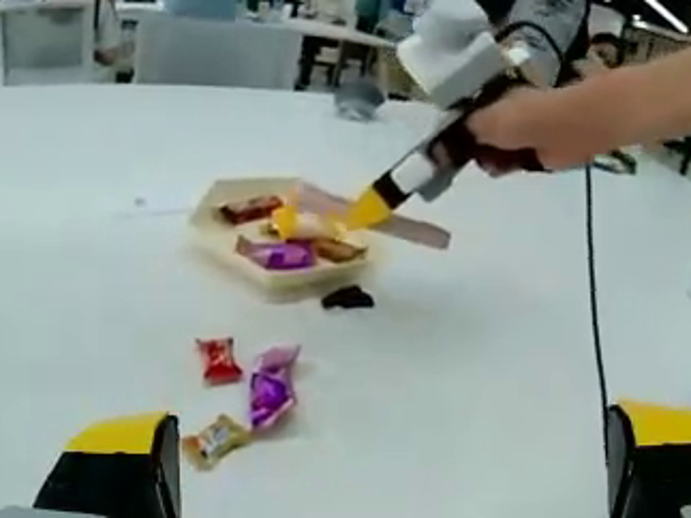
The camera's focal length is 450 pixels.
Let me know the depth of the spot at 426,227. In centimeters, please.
36.9 cm

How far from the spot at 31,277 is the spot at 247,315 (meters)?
0.218 m

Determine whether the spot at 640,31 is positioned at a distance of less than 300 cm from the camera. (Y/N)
N

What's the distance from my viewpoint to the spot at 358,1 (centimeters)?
369.6 cm

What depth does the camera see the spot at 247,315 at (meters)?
0.394 m

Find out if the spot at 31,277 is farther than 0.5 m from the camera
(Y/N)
N

